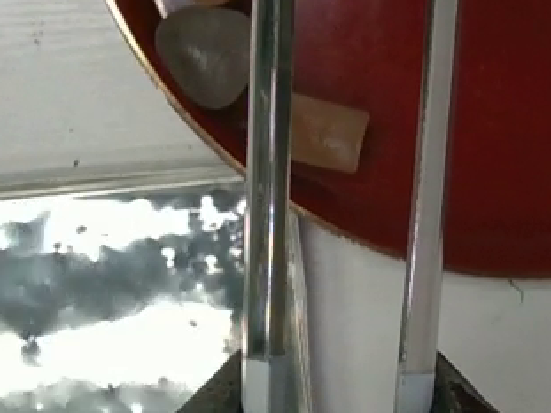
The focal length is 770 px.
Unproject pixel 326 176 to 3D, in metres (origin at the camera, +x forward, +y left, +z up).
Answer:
(0.263, -0.018, 0.010)

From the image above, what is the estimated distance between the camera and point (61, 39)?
0.280 meters

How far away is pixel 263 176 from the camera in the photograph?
113 mm

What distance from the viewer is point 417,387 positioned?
11.1cm

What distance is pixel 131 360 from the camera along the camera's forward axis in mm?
284

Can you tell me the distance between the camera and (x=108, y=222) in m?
0.281

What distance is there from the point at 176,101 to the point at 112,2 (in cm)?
3.6

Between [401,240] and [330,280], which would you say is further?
[330,280]

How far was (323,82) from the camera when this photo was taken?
27.0 cm

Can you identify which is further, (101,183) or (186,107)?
(101,183)

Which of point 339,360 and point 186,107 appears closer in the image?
point 186,107

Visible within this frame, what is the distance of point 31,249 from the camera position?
284 millimetres

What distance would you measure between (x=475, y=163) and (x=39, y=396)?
18.1cm

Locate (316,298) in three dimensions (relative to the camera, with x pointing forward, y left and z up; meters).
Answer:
(0.279, -0.015, -0.034)

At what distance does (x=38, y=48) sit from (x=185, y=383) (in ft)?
0.425

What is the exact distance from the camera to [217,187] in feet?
0.910

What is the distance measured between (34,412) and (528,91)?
21.4 cm

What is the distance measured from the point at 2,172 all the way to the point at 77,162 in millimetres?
27

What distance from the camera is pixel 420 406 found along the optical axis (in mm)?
110

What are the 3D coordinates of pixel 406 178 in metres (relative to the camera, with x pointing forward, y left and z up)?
(0.268, -0.046, 0.010)

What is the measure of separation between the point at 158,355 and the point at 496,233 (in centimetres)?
13.1
